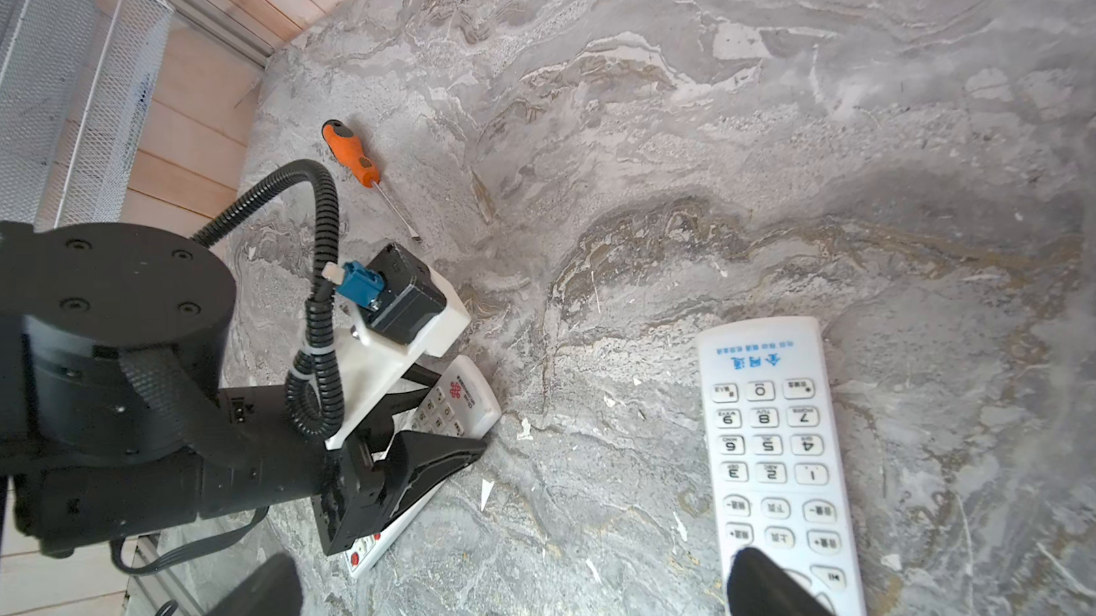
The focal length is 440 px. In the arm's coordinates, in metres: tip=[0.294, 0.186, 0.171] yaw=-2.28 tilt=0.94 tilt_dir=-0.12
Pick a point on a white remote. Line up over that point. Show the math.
White remote: at (780, 492)
Spot straight below the gripper: (698, 507)
Offset right in the picture ~ 0.038 m
Offset up in the picture ~ 0.009 m
Picture right, in the arm's axes = (cos(yaw), sin(yaw)) = (cos(-2.28), sin(-2.28)) = (-0.651, -0.759)
Picture up, in the arm's axes = (-sin(yaw), cos(yaw)) = (0.759, -0.651)
Move = offset right * picture right + offset up * picture up = 0.038 * (-0.651, -0.759) + 0.009 * (0.759, -0.651) = (-0.018, -0.035) m
New position = tip + move = (0.294, 0.186) + (-0.018, -0.035) = (0.276, 0.151) m
Distance to move = sqrt((-0.018)**2 + (-0.035)**2) = 0.039 m
Lined up to begin with (within 0.02 m)? 0.039 >= 0.02, so no
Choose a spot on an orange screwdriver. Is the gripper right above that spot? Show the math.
Orange screwdriver: at (344, 142)
Spot straight below the gripper: (698, 507)
Offset right in the picture ~ -0.294 m
Offset up in the picture ~ 0.306 m
Picture right, in the arm's axes = (cos(yaw), sin(yaw)) = (cos(-2.28), sin(-2.28)) = (-0.651, -0.759)
Picture up, in the arm's axes = (-sin(yaw), cos(yaw)) = (0.759, -0.651)
Move = offset right * picture right + offset up * picture up = -0.294 * (-0.651, -0.759) + 0.306 * (0.759, -0.651) = (0.424, 0.024) m
New position = tip + move = (0.294, 0.186) + (0.424, 0.024) = (0.718, 0.210) m
Distance to move = sqrt(0.424**2 + 0.024**2) = 0.425 m
Lined up (within 0.02 m)? 0.425 >= 0.02, so no
